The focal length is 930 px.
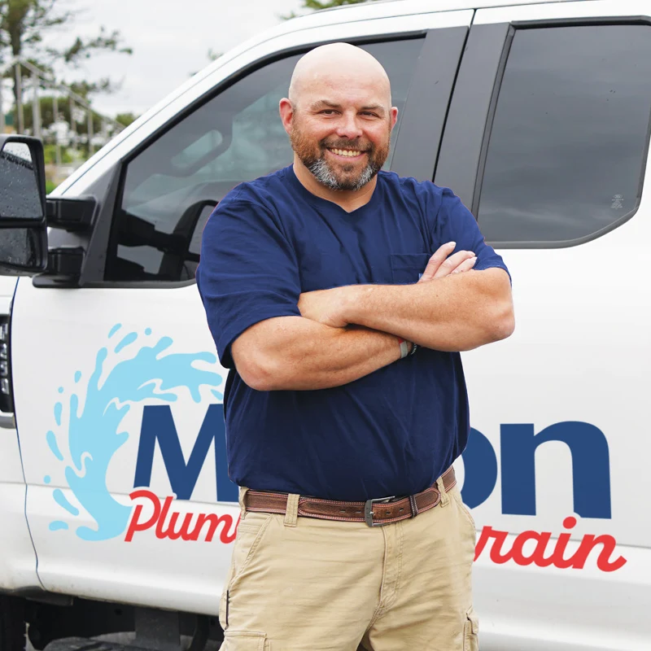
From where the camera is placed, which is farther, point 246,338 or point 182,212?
point 182,212

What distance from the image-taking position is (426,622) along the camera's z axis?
187cm

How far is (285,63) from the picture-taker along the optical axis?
2541 mm

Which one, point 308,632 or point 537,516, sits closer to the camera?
point 308,632

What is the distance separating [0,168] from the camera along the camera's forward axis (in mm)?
2227

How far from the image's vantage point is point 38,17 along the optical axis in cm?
2109

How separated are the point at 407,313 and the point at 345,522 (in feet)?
1.37

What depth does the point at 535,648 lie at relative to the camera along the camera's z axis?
2.21m

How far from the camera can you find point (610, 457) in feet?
6.86

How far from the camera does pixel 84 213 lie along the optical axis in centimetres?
256

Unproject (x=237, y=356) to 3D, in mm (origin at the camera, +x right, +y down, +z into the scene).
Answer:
(-165, 57, 1736)

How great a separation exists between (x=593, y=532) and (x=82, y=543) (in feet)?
4.58

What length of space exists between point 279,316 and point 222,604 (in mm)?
600

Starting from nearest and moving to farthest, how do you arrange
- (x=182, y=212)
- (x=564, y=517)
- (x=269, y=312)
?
(x=269, y=312)
(x=564, y=517)
(x=182, y=212)

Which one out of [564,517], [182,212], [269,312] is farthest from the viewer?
[182,212]

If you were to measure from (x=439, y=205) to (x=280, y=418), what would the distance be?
56cm

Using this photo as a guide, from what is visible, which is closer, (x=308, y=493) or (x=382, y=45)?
(x=308, y=493)

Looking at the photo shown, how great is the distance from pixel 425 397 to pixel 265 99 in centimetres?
113

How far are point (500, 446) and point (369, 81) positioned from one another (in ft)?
2.93

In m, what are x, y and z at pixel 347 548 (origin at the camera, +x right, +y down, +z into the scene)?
(0.04, 0.42, 1.77)

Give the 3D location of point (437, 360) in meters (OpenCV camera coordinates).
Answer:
(0.22, 0.07, 1.85)

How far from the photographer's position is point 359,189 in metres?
1.86

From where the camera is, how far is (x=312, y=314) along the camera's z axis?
177 cm
